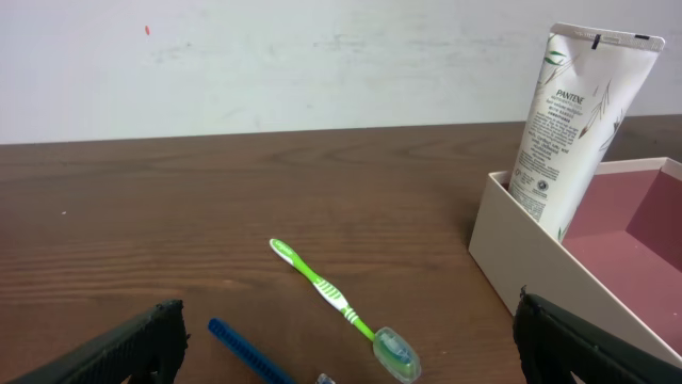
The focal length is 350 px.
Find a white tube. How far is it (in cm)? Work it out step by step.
Location: (598, 62)
Edge pixels: (520, 203), (610, 31)
Size in the image = sqrt((610 - 520)^2 + (203 - 31)^2) = 194 px
Physical size ≈ 12.3 cm
Distance = focal length * physical size / size in the image = 350 * 12.3 / 194 = 22.2 cm
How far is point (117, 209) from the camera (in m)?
0.411
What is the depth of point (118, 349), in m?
0.068
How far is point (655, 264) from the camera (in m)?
0.334
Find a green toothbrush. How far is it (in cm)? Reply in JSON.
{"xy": [394, 352], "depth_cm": 23.6}
